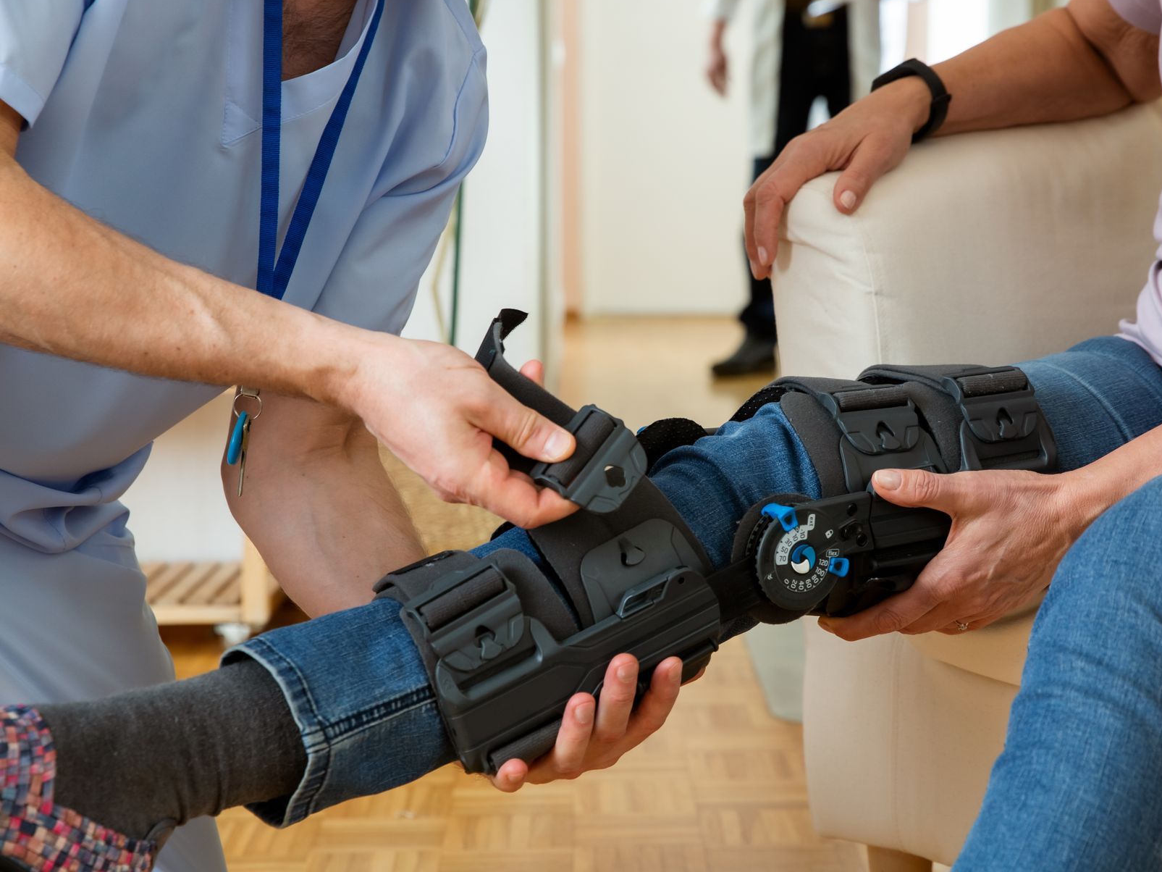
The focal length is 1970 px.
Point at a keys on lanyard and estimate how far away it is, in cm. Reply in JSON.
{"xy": [242, 429], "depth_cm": 157.5}
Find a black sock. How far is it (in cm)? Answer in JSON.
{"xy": [175, 749], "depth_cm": 122.1}
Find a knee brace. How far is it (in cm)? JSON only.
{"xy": [659, 560], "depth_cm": 136.3}
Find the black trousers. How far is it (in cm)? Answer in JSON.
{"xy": [794, 115], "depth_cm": 463.3}
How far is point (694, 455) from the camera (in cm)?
147.1
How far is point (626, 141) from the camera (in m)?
6.597
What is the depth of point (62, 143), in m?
1.397
